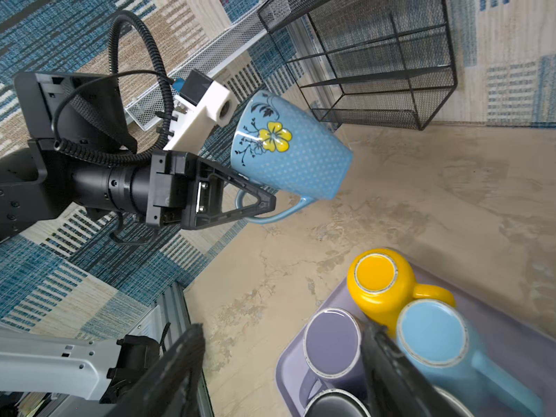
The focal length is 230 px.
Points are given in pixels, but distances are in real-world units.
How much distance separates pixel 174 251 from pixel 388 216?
0.589 meters

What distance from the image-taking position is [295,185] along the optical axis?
22.0cm

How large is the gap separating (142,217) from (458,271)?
411 millimetres

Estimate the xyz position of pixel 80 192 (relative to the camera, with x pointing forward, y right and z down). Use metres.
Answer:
(0.231, -0.192, -0.015)

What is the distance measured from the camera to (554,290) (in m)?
0.262

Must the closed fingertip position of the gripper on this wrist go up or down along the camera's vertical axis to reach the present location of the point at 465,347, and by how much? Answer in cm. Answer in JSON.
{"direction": "down", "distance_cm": 6.1}

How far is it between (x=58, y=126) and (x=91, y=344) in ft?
1.065

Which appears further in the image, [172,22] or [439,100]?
[172,22]

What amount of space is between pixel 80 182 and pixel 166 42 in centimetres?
47.4

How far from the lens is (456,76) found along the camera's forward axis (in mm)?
438

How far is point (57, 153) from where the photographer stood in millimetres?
220

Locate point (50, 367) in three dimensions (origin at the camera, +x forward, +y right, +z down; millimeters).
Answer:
(323, -305, 200)

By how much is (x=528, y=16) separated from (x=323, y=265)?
48.7 cm

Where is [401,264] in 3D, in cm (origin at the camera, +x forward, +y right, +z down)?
(27.7, 14.7, 6.2)

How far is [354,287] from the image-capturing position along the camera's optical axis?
0.957 ft

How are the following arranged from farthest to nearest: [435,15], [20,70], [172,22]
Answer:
[172,22]
[20,70]
[435,15]

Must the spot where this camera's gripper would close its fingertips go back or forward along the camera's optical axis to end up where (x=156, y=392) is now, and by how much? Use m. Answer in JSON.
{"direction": "back", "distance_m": 0.032}

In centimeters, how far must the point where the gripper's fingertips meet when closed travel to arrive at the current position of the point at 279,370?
33.5

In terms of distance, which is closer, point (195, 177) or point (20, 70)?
point (195, 177)

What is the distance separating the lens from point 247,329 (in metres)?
0.466

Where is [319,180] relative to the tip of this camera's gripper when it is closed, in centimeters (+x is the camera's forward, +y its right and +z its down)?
(12.0, 3.7, -7.4)

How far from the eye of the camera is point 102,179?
0.749 ft

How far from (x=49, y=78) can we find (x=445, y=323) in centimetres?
39.2

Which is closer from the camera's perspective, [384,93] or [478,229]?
[478,229]

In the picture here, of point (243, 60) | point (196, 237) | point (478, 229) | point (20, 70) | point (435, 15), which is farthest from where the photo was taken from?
point (196, 237)

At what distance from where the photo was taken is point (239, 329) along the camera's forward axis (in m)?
0.478

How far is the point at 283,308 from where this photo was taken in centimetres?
45.1
